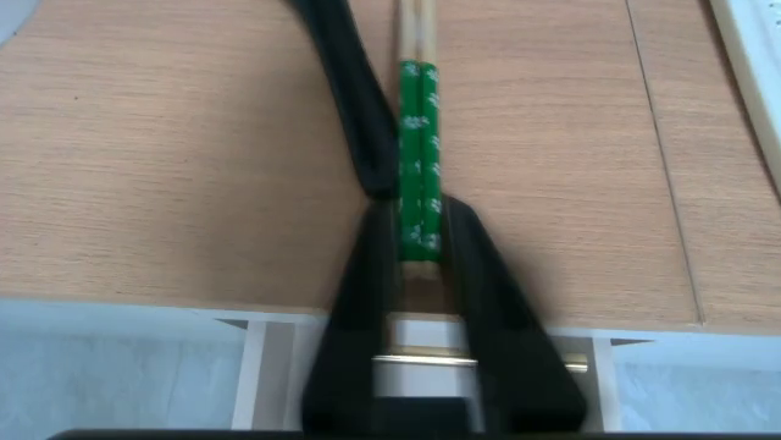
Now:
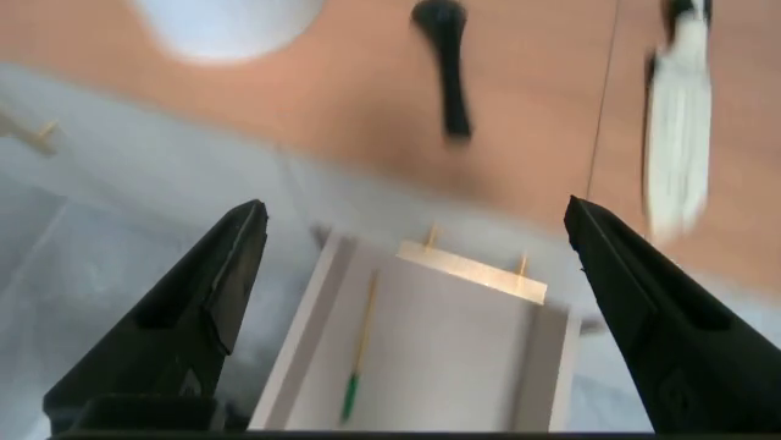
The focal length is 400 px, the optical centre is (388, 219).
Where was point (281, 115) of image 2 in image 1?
[31, 213]
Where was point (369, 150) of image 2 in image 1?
[224, 240]
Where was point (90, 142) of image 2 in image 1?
out of view
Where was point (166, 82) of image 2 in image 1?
out of view
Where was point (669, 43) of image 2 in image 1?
out of view
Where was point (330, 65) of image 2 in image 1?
[123, 91]
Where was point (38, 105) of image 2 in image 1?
out of view
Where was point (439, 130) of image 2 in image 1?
[352, 162]
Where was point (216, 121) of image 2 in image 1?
out of view
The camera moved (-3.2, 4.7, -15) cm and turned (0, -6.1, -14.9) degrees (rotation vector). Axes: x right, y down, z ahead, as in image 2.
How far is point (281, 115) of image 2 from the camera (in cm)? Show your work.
Same point in image 1: (31, 213)
Lens distortion: small
Without the rotation = (31, 213) rotated by (0, 6.1, 14.9) degrees = (113, 135)
Parallax in x = 113 - 281 = -168 px
Pixels from centre = 113 - 388 = -275 px
Depth = (focal length * move right - pixels from centre * move ahead) / parallax = (400 * (-3.2) - (-275) * (-15)) / (-168) = (-1280 - 4125) / (-168) = -5405 / (-168) = 32.2 cm
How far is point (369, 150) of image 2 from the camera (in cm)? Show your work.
Same point in image 1: (224, 240)
Lens distortion: small
Without the rotation = (224, 240) rotated by (0, 6.1, 14.9) degrees = (272, 203)
Parallax in x = 272 - 369 = -97 px
Pixels from centre = 272 - 388 = -116 px
Depth = (focal length * move right - pixels from centre * move ahead) / parallax = (400 * (-3.2) - (-116) * (-15)) / (-97) = (-1280 - 1740) / (-97) = -3020 / (-97) = 31.1 cm
